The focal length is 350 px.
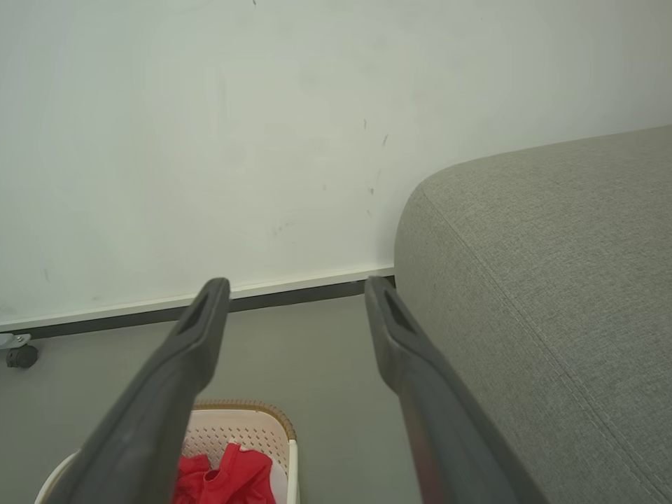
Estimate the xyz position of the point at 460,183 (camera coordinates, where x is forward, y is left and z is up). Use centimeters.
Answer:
(46.0, -16.0, 8.8)

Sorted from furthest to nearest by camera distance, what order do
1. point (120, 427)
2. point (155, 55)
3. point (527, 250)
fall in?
point (155, 55) → point (527, 250) → point (120, 427)

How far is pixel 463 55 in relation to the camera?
0.57 metres

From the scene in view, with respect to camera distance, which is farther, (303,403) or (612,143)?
(303,403)

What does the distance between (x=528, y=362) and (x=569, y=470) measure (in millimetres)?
75

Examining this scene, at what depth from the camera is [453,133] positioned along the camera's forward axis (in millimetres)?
629

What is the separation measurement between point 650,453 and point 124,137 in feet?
2.48

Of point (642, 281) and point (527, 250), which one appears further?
point (527, 250)

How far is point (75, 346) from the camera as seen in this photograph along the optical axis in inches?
29.84

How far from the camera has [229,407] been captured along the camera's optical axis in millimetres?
436

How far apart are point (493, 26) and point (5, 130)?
85.1 centimetres

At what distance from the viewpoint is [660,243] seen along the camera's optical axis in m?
0.28

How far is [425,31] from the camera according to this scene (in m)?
0.55

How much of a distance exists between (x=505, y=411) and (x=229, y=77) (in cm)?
59.3

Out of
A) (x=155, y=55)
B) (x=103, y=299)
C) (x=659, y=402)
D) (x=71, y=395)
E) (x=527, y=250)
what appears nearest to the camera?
(x=659, y=402)

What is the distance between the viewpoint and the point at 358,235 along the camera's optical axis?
2.355 ft

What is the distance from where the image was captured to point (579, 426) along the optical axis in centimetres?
21.3

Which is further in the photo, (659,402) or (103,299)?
(103,299)

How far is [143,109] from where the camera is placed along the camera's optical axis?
22.45 inches

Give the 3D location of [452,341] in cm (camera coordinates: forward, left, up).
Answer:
(35.5, -12.1, -9.3)

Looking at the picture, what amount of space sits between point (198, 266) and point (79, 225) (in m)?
0.25

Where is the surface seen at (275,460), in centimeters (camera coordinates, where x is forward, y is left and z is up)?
(45.8, 8.7, -30.2)

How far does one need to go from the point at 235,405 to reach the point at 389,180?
0.48 meters
